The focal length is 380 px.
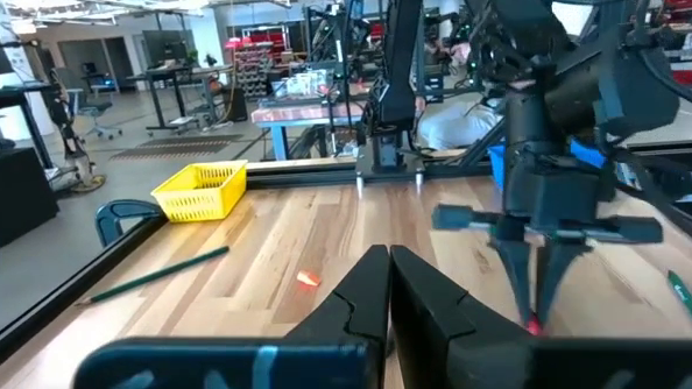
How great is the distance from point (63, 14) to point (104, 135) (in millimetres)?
1399

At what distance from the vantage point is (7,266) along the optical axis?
236.0cm

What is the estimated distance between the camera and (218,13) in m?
4.531

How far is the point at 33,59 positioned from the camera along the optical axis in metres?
3.673

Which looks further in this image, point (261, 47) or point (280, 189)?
point (261, 47)

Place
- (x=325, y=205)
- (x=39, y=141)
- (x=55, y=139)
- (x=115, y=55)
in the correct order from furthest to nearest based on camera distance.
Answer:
(x=115, y=55) > (x=55, y=139) > (x=39, y=141) > (x=325, y=205)

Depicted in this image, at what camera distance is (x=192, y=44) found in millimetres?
4619

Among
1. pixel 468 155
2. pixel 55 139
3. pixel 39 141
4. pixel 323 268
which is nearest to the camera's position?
pixel 323 268

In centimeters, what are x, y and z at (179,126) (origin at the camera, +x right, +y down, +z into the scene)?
(-213.8, -87.9, 493.6)

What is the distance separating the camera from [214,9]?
4518 millimetres

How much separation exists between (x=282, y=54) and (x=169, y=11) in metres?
1.366

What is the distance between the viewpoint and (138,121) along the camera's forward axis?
16.722 ft

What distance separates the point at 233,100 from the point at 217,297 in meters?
4.753

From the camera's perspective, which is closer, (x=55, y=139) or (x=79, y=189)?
(x=79, y=189)

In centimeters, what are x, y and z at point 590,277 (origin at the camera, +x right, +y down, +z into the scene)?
(25.2, 8.6, 37.7)

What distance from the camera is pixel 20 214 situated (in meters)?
2.790

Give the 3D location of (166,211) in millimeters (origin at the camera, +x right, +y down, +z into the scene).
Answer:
(-282, 27, 599)

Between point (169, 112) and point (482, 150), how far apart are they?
17.521 feet

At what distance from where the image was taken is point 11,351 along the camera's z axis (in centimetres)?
35.8

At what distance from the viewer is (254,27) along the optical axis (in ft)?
15.001

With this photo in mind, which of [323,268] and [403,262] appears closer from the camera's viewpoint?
[403,262]

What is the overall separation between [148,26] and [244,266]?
502.9 centimetres

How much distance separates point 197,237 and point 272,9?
4.650 meters
